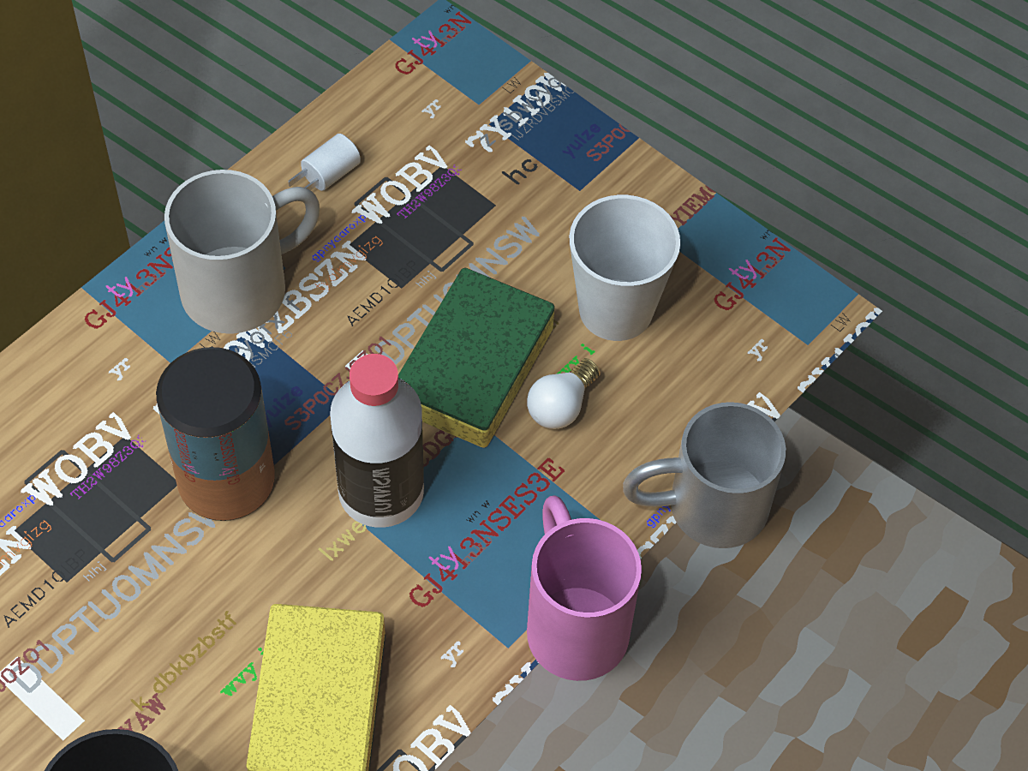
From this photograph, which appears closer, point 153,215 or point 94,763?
point 94,763

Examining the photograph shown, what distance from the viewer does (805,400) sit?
7.161 ft

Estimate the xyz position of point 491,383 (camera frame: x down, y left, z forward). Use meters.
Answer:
(-0.001, 0.016, 1.391)

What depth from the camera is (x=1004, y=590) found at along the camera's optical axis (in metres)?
1.354

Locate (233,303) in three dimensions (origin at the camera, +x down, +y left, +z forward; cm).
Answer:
(-5.7, 19.5, 141.0)

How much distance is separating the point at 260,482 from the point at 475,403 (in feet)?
0.509

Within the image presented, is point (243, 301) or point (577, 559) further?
point (243, 301)

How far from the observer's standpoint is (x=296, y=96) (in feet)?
7.807

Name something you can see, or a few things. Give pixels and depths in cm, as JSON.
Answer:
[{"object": "mug", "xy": [724, 460], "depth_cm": 139.2}, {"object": "bottle", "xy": [378, 444], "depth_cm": 127.4}]

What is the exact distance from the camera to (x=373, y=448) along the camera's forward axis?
50.21 inches

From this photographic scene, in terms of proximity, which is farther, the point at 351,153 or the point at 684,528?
the point at 351,153

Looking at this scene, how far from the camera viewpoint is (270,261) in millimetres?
1399

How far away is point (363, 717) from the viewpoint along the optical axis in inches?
49.60

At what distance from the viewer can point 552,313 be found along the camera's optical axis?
4.683 ft

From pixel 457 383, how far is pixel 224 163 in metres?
1.014

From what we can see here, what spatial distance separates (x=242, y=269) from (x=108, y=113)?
1.048 metres

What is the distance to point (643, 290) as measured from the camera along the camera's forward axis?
4.524 ft

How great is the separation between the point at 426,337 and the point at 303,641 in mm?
242
